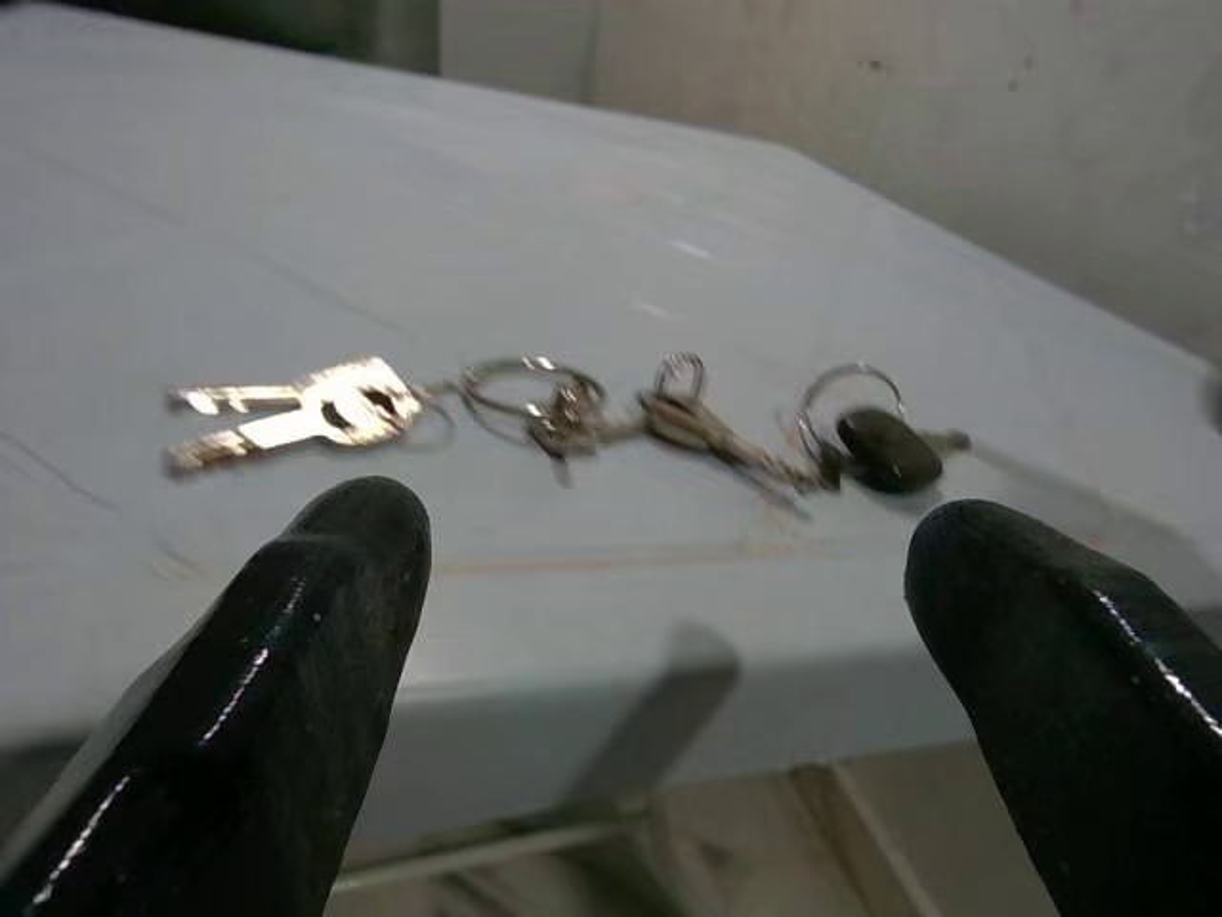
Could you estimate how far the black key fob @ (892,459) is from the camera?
I'd estimate 23.6 centimetres.

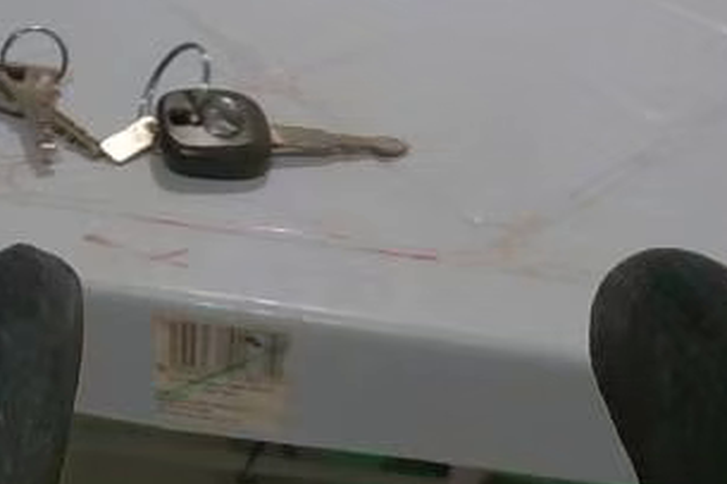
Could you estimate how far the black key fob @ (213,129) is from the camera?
I'd estimate 27.9 centimetres.

